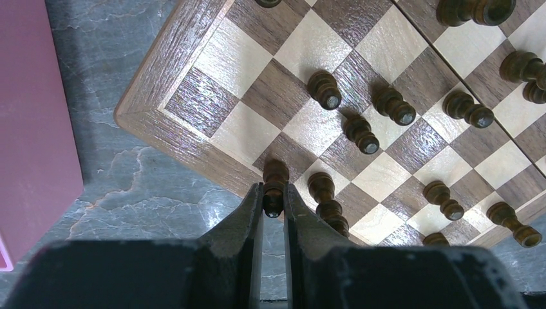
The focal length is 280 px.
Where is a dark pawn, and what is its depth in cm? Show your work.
Pixel: (461, 109)
Edges: (446, 99), (492, 122)
Size in the image = sqrt((492 - 446)^2 + (122 - 99)^2) = 51 px
Actual size ≈ 2.7 cm
Distance = focal length * actual size / size in the image = 280 * 2.7 / 51 = 14.8 cm
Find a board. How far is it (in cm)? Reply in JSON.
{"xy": [217, 104], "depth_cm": 15.6}
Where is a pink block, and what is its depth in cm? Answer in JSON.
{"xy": [40, 173], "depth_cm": 15.3}
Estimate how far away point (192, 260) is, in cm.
3.4
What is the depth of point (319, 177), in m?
0.18
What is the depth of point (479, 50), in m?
0.15
